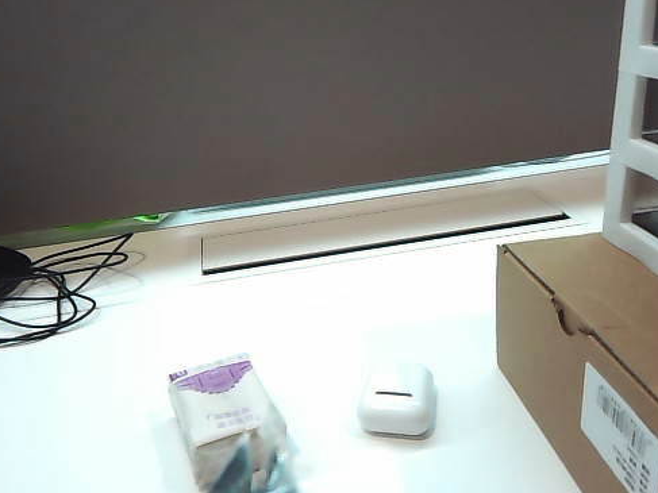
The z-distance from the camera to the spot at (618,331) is 280 mm.
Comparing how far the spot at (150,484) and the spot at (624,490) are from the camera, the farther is the spot at (150,484).
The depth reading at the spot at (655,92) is 321 mm.
